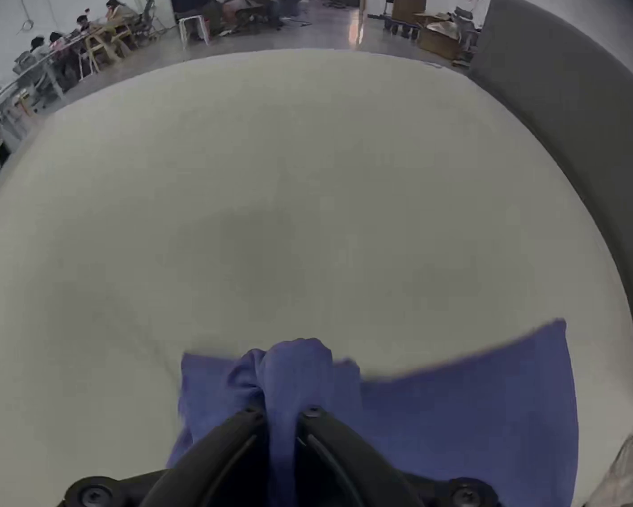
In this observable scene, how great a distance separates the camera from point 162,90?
0.527m

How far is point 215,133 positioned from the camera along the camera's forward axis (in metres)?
0.406

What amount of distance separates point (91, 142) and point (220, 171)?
0.400m

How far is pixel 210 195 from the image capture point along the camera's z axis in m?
0.326

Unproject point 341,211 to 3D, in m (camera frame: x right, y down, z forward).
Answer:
(0.033, -0.055, 0.332)

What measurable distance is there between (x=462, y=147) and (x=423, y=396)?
51.3cm

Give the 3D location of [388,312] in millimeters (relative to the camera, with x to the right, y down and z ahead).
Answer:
(79, 62, 267)

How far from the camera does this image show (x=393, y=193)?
0.363 meters

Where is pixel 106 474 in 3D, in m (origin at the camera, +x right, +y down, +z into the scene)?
(-0.214, 0.230, 0.129)

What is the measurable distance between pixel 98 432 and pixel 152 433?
75 mm

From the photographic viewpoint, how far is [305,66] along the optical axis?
0.624m

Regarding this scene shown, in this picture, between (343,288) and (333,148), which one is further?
(333,148)

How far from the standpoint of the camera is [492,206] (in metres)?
0.390

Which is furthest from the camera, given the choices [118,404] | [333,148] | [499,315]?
[333,148]

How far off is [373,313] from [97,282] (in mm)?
342

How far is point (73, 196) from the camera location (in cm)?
31.3

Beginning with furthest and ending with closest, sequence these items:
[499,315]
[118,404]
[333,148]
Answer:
1. [333,148]
2. [499,315]
3. [118,404]

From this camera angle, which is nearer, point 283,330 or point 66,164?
point 283,330

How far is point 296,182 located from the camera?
1.154ft

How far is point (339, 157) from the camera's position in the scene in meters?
0.391

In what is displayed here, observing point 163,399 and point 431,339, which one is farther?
point 431,339

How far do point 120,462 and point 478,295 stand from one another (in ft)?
1.526

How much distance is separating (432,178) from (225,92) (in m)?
0.483
